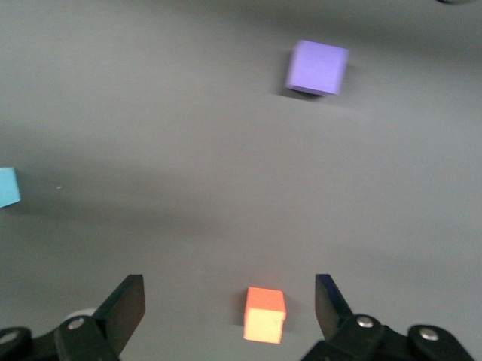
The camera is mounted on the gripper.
**Question:** Counting the light blue block at (9, 187) and the orange block at (265, 311), how many lie further right in the image than the orange block at (265, 311): one or none?
**Answer:** none

**Question:** If the light blue block at (9, 187) and the orange block at (265, 311) traded places in a tray, with the light blue block at (9, 187) moving to where the orange block at (265, 311) is, which way in the image would the light blue block at (9, 187) move, left or right?
**Answer:** right

**Question:** Tearing strips off a print of this image starting at its top, which of the light blue block at (9, 187) or the purple block at (318, 64) is torn away first?
**Answer:** the purple block

